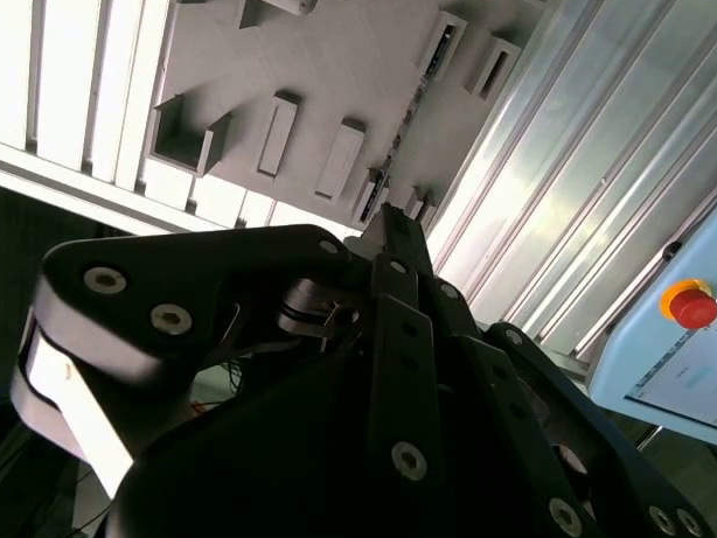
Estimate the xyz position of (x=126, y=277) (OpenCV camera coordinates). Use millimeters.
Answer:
(-41, 1, 81)

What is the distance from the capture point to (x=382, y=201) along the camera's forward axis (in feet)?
1.047

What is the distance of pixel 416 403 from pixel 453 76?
0.876 feet

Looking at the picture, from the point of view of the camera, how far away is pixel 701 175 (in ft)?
1.088

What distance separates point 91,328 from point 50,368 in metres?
0.018

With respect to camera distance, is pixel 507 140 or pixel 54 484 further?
pixel 54 484

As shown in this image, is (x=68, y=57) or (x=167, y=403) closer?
(x=167, y=403)

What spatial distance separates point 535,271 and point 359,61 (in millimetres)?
215

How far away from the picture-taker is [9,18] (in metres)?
0.291

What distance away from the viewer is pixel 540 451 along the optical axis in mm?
80

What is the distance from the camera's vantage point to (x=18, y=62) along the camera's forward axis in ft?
1.000

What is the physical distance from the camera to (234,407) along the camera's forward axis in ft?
0.234

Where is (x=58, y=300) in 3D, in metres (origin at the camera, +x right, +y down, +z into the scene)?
(-0.047, 0.005, 0.072)

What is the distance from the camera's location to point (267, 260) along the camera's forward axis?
10.2 cm

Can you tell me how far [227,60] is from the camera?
29.4cm

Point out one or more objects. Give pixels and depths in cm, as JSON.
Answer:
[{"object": "red stop button", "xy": [693, 308], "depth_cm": 33.0}]

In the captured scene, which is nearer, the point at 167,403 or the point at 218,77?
the point at 167,403

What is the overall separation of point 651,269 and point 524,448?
0.362 metres
